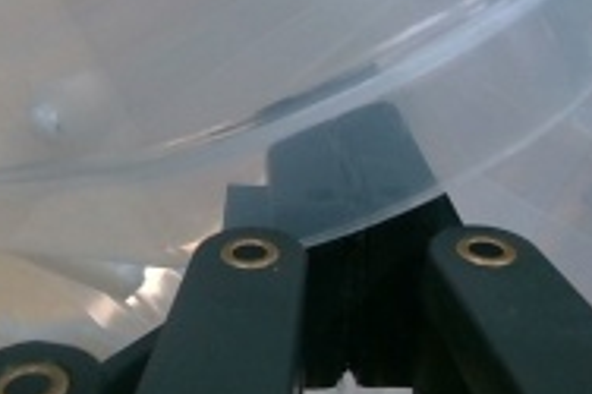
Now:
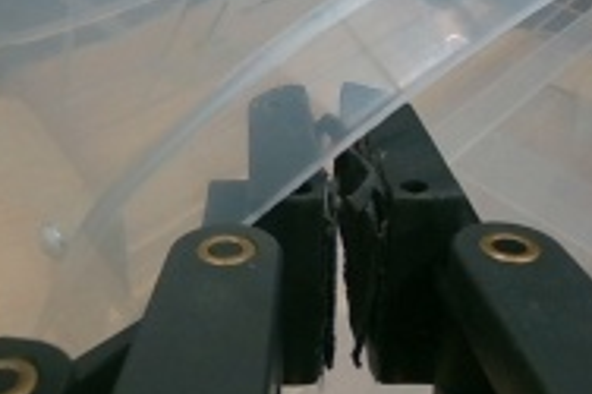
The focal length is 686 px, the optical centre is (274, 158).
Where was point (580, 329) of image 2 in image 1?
on the gripper
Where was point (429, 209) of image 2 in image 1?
on the gripper
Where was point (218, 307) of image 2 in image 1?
on the gripper
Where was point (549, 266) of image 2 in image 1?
on the gripper
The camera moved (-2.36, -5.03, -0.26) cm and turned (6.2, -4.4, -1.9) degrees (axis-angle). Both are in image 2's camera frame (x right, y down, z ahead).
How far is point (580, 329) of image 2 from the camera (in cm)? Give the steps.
Same point in image 1: it moves with the camera, so can't triangulate
Depth ≈ 6.5 cm
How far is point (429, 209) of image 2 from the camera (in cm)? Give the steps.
Same point in image 1: it moves with the camera, so can't triangulate
Depth ≈ 8.7 cm
